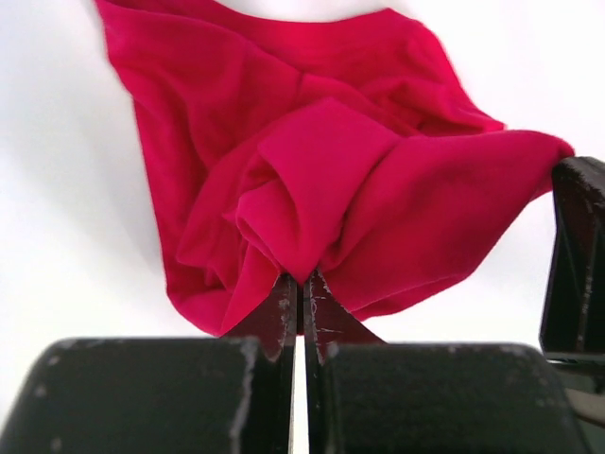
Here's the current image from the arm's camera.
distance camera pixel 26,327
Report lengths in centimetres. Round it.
That's 27 cm.
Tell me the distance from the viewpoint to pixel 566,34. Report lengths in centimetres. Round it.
The camera is 28 cm from pixel 566,34.
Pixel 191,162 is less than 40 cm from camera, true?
yep
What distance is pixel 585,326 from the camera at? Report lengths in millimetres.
Roughly 116 mm from the viewpoint.
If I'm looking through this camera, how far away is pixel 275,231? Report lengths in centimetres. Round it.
Maybe 14 cm.
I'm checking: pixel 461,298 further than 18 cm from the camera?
yep
